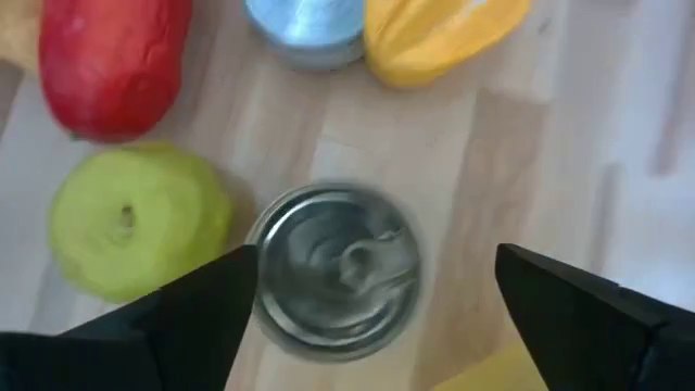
[request] When the green apple is dragged toward the photo's centre, which side of it trails, right or left?
[reply] left
[request] Swiping the green apple toward the gripper: right or left, from the camera's view?
[reply] right
